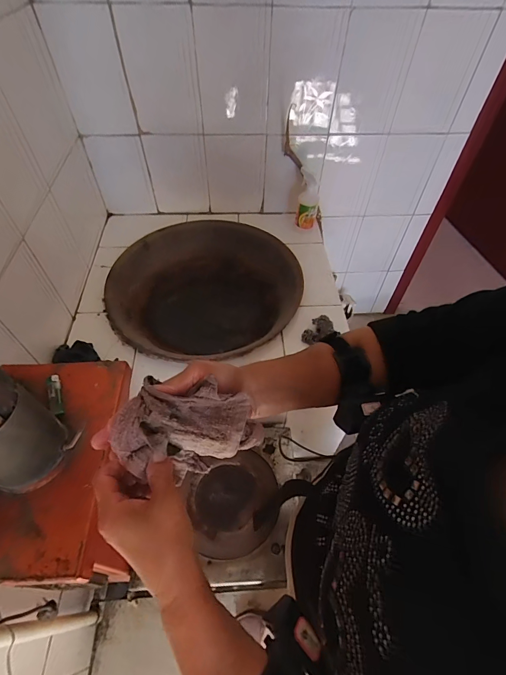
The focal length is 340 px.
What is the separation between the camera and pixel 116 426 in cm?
29.2

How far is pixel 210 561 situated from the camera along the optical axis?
0.74m

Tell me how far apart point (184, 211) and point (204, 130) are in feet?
1.05

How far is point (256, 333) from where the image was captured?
1.08 meters

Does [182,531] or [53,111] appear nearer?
[182,531]

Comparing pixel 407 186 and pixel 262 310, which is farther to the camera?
pixel 407 186

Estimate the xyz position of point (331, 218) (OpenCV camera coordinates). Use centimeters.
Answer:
(30.6, -46.6, 133.0)

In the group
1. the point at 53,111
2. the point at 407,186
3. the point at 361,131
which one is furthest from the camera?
the point at 407,186

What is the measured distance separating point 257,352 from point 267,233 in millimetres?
474

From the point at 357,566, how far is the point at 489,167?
169.9cm

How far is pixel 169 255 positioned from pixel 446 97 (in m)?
1.00

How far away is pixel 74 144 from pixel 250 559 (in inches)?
49.46

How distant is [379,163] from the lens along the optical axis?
117.1cm

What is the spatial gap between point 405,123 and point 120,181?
37.88 inches

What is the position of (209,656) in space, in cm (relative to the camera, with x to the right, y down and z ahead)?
(-3.1, 22.5, 24.0)

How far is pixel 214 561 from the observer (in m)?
0.75

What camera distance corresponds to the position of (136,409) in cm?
30.0

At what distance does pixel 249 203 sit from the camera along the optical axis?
128.6 cm

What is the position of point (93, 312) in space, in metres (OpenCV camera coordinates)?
(-0.465, -0.073, 0.994)

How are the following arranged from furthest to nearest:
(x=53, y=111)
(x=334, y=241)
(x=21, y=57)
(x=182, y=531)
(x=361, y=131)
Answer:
(x=334, y=241) → (x=361, y=131) → (x=53, y=111) → (x=21, y=57) → (x=182, y=531)

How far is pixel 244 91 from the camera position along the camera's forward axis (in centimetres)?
94.0

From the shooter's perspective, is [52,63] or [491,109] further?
[491,109]

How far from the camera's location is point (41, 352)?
2.862 ft
